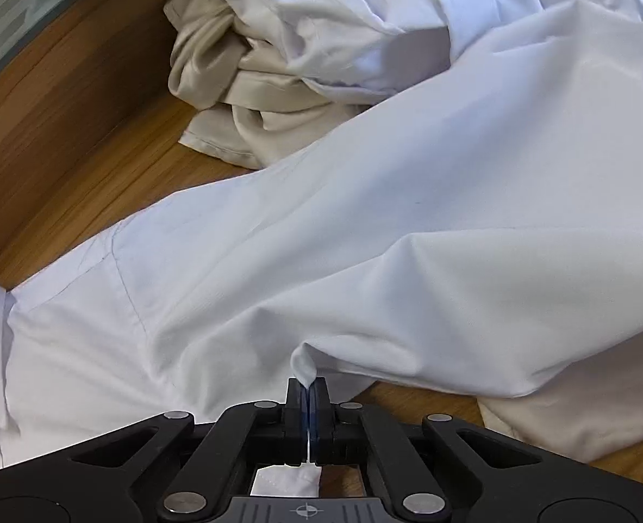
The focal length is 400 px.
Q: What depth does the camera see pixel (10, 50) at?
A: 252 millimetres.
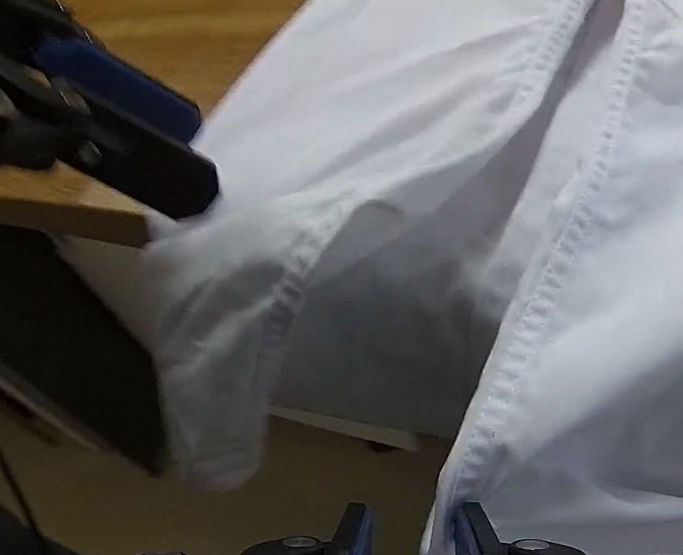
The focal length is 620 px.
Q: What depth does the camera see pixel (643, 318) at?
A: 150 millimetres.
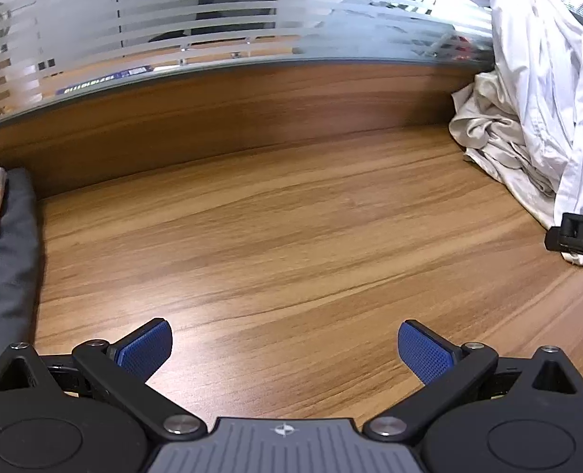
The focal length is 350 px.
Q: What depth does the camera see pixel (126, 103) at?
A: 364 millimetres.
